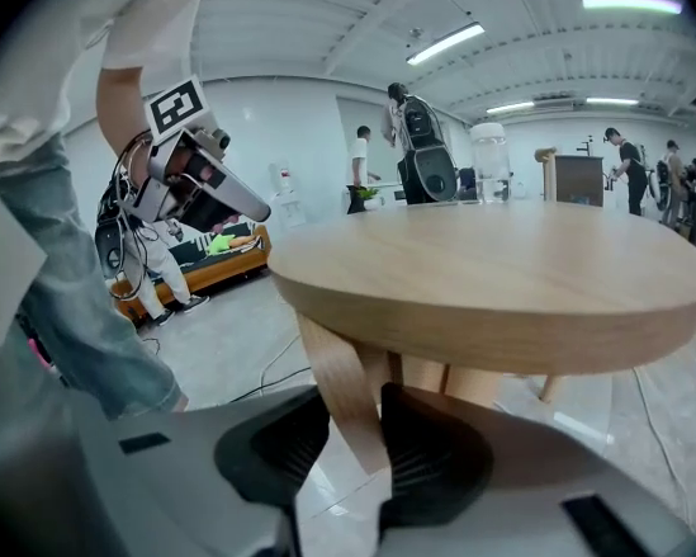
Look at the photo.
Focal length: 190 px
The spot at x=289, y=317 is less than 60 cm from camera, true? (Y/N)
N

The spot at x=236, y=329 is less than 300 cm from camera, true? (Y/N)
Y

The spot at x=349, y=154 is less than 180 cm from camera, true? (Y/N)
N

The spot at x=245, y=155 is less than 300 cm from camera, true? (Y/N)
Y

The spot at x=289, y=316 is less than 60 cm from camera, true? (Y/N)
N

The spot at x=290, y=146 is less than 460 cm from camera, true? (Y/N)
Y

